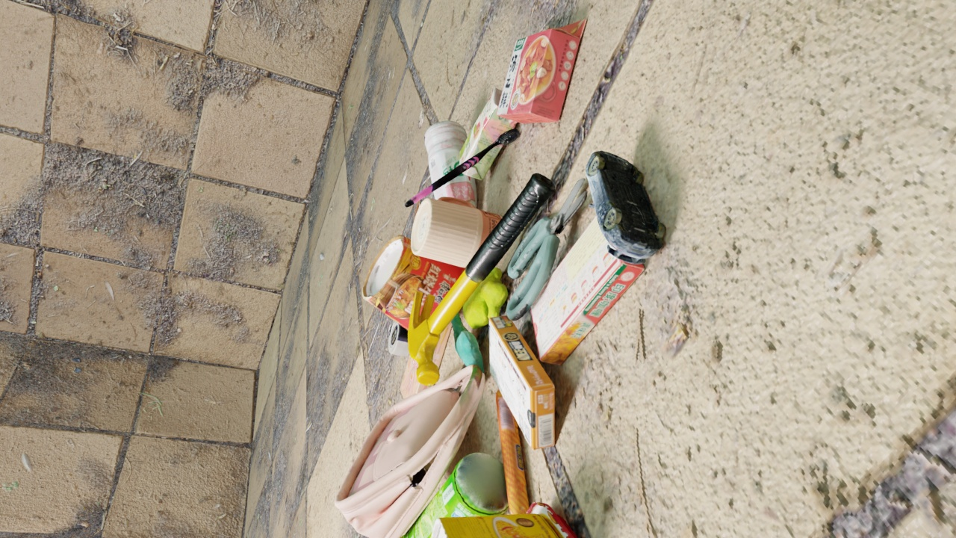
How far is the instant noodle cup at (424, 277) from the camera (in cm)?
101.1
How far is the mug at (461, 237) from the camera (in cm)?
93.6
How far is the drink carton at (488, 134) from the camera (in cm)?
97.7
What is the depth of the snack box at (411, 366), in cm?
106.7
